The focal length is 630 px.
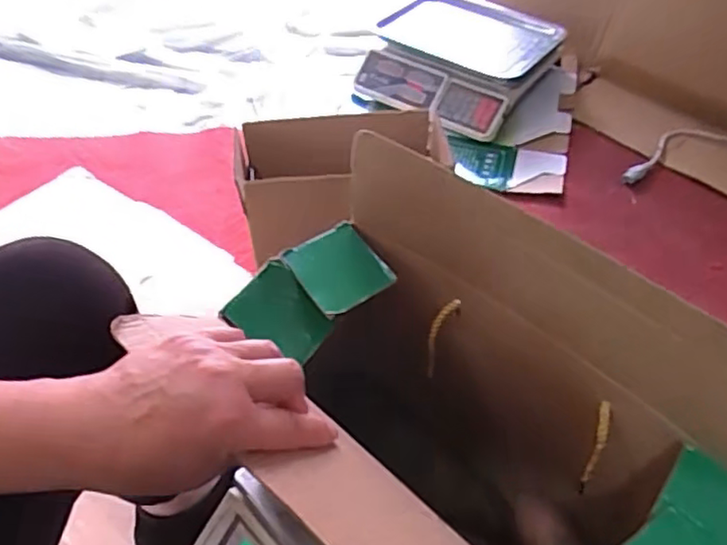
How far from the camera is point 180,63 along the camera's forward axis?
1.534 meters

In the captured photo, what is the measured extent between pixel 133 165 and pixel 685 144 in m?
1.057

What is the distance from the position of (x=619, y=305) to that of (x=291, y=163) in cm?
60.3

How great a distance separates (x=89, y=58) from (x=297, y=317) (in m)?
1.234

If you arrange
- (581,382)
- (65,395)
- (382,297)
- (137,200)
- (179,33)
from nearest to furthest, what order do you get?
(65,395), (581,382), (382,297), (137,200), (179,33)

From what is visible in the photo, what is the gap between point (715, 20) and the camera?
1.298 metres

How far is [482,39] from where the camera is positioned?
4.419 ft

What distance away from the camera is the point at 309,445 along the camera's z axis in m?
0.350

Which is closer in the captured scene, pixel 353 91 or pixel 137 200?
pixel 137 200

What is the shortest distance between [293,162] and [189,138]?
43.8cm

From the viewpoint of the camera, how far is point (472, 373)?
559mm

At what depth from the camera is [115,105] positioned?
4.573ft

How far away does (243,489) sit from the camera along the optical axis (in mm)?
656

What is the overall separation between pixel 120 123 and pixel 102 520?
2.963 feet

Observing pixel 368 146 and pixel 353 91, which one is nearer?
pixel 368 146

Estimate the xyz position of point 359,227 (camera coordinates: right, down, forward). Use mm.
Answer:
(-3, -37, 525)

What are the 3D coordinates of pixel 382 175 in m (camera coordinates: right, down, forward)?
(0.015, -0.073, 0.474)

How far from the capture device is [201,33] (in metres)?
1.566

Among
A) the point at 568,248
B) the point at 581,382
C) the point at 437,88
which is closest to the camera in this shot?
the point at 568,248

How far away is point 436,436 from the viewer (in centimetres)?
62.8

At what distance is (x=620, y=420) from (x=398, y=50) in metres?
1.027

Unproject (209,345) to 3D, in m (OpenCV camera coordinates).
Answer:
(-0.080, 0.038, 0.335)

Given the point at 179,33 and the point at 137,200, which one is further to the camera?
the point at 179,33
